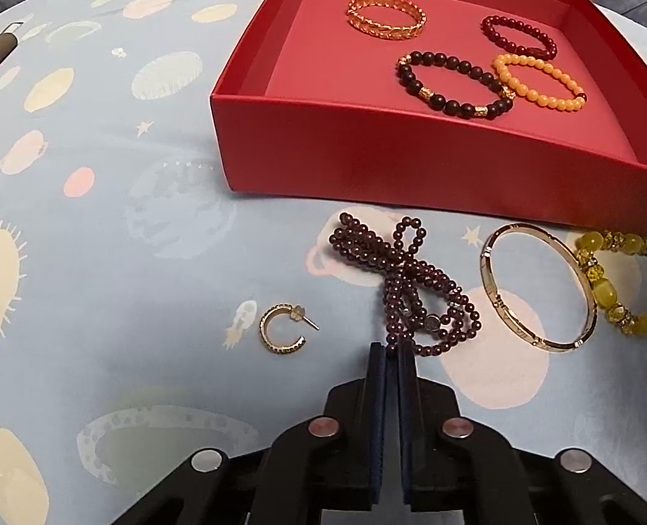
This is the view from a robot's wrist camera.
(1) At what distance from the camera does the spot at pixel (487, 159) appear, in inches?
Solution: approximately 4.9 in
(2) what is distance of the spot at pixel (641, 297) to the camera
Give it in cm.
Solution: approximately 14.1 cm
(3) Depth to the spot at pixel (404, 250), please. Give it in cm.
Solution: approximately 14.2 cm
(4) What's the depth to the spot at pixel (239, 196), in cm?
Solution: approximately 15.8 cm
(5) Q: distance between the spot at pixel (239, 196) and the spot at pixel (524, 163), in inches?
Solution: approximately 4.6 in
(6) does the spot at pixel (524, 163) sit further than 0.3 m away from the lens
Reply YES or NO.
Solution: NO
